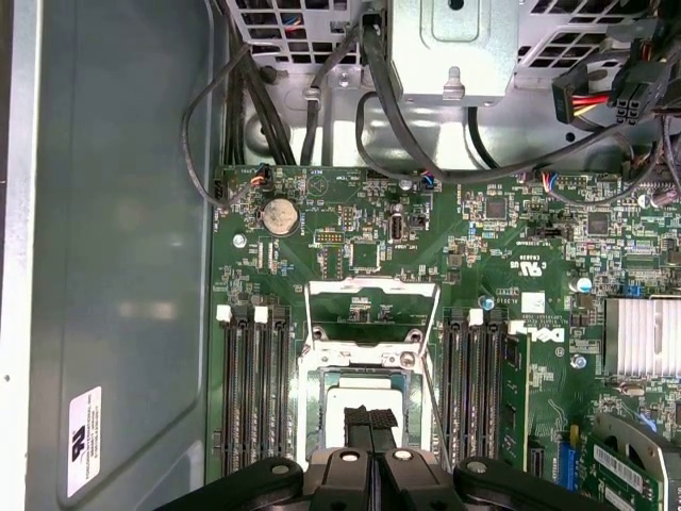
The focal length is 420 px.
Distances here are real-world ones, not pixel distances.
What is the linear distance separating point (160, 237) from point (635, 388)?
26.1 centimetres

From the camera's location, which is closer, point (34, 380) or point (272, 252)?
point (34, 380)

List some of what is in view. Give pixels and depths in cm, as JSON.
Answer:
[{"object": "cpu cover", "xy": [372, 285], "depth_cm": 23.9}]

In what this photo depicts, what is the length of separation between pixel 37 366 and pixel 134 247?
6.1 centimetres

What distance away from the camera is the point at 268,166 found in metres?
0.230

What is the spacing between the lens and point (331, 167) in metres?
0.243

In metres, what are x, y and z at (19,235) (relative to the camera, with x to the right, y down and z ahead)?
(-0.074, -0.006, 0.096)

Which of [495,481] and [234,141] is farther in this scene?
[234,141]

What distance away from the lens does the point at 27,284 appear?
0.096 metres

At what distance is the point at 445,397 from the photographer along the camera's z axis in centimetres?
23.7

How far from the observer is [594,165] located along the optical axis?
25.3cm

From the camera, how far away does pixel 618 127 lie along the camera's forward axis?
0.216m

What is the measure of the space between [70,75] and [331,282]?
0.152 m

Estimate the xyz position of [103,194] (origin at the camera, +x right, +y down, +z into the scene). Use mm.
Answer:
(-79, -22, 140)

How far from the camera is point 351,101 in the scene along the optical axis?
256 millimetres

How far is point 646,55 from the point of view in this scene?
0.516 ft

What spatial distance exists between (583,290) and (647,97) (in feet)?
0.358

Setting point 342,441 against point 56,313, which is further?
point 342,441
